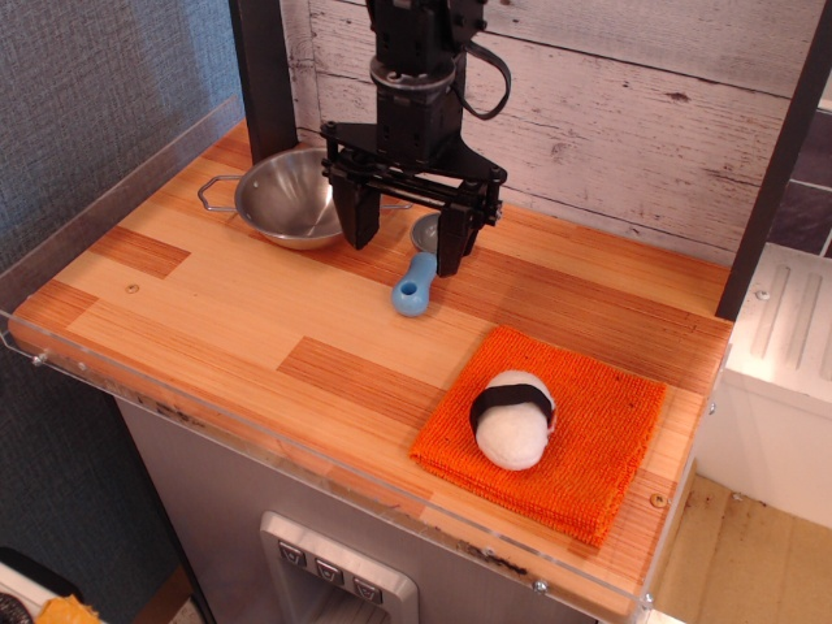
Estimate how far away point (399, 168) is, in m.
0.392
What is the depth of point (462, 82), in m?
0.396
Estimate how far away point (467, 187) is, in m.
0.395
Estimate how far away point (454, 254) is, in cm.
41.1
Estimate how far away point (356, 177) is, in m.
0.413
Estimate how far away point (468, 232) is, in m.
0.399
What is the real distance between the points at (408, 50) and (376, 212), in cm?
11.9
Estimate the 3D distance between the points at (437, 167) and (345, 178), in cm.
5.2
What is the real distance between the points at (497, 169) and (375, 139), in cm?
6.6
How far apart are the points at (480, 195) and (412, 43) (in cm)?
8.4
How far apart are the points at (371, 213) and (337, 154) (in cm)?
4.1
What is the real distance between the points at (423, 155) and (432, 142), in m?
0.008
